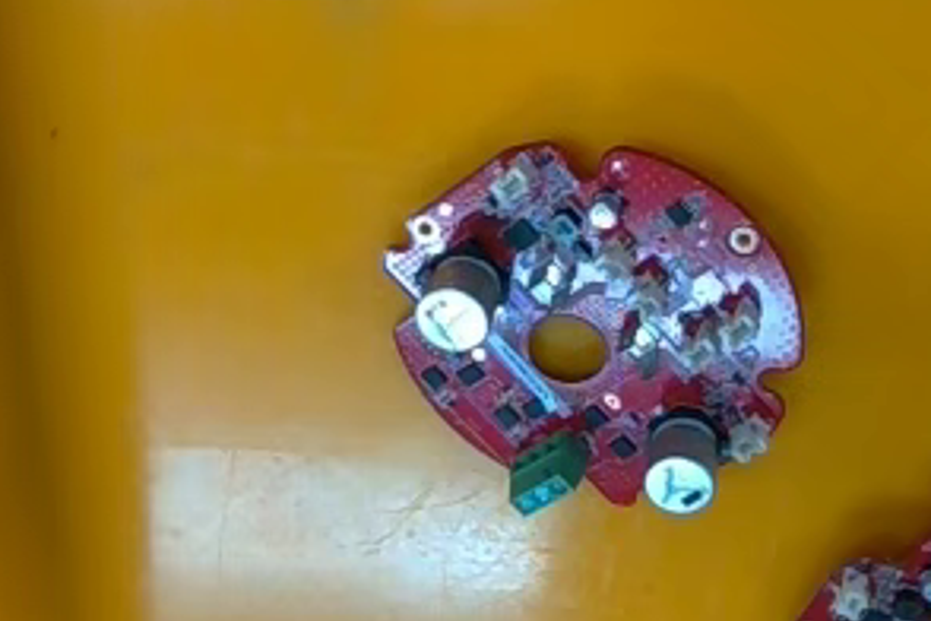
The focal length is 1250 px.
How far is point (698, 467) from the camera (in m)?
0.27
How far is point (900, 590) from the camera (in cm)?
30.2
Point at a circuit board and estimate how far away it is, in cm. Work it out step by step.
Pixel: (682, 299)
Opposite edges: (416, 380), (775, 254)
Size in the image = √((775 − 416)² + (380 − 254)²) = 380 px
True size ≈ 8.9 cm
Depth = focal length × true size ÷ size in the image = 1250 × 8.9 ÷ 380 = 29.3 cm
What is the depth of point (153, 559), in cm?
31.3
